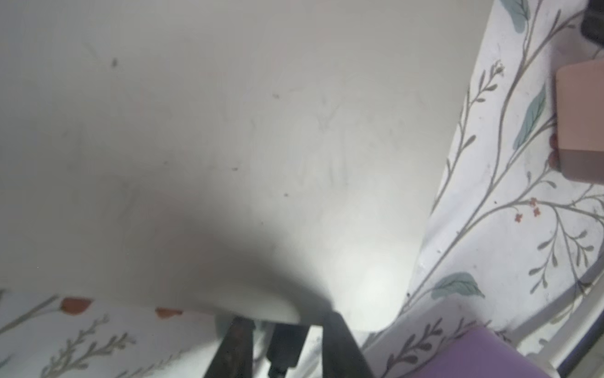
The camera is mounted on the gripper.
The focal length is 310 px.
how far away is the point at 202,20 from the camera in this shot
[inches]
2.6
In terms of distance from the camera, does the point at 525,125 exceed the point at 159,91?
Yep.
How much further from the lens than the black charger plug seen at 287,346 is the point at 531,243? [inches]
1.1
